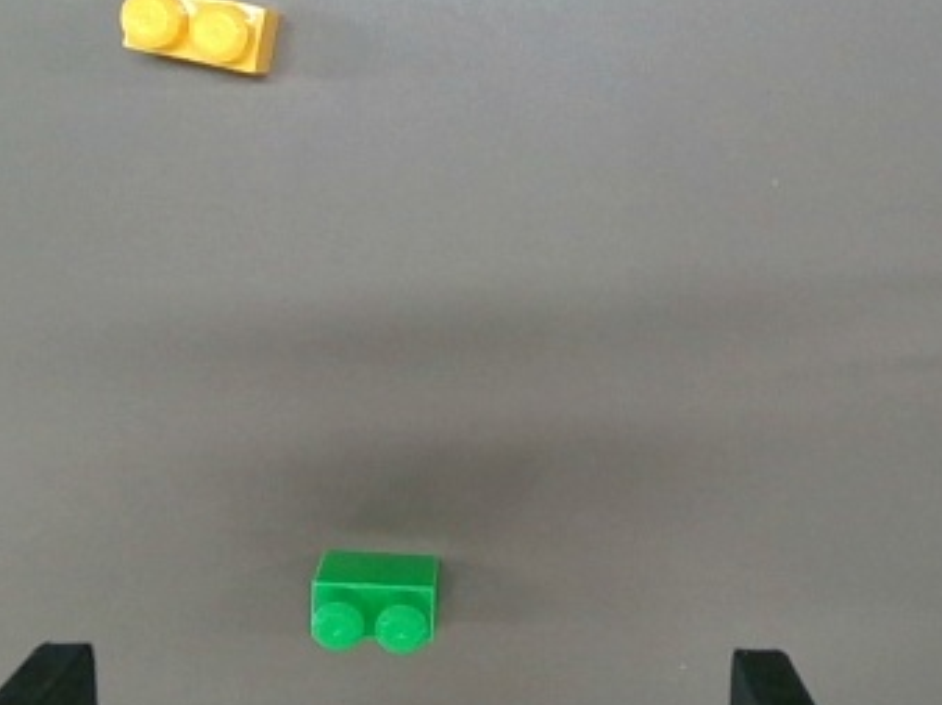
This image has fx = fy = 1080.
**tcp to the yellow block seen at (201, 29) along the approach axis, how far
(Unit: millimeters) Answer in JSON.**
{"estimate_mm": 335}

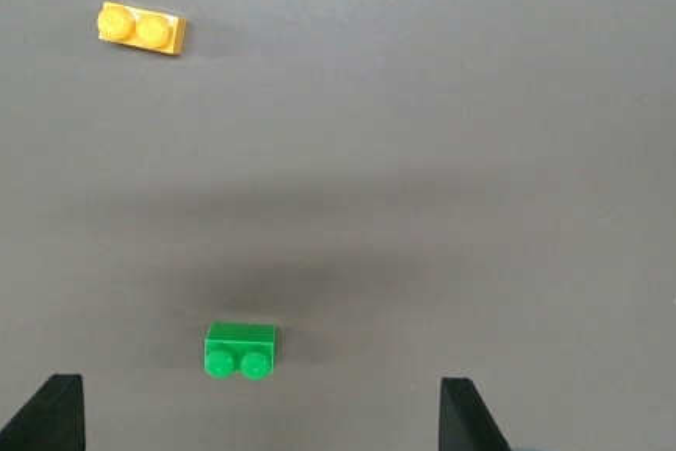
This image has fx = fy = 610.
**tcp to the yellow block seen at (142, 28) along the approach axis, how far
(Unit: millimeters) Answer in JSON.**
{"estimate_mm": 335}

